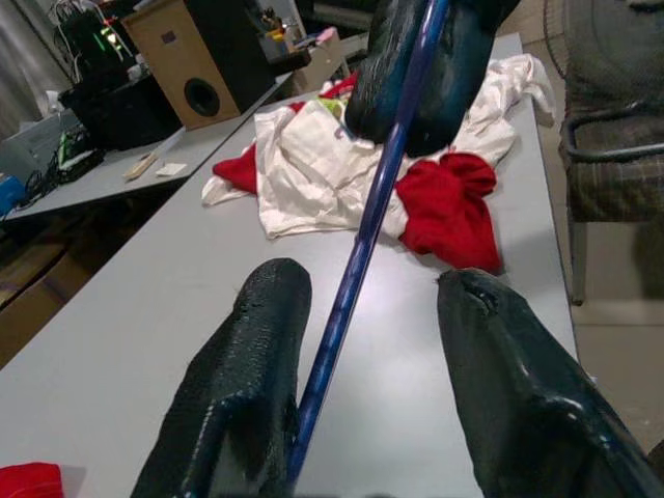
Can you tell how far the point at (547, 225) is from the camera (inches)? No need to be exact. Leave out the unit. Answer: 16
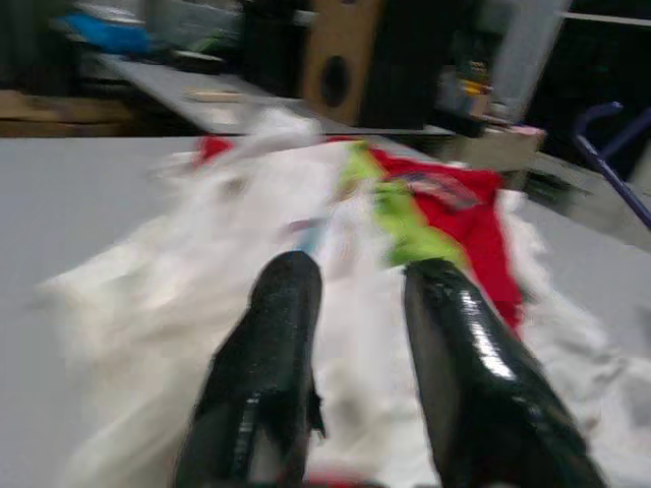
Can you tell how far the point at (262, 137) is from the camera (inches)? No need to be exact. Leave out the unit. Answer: 15
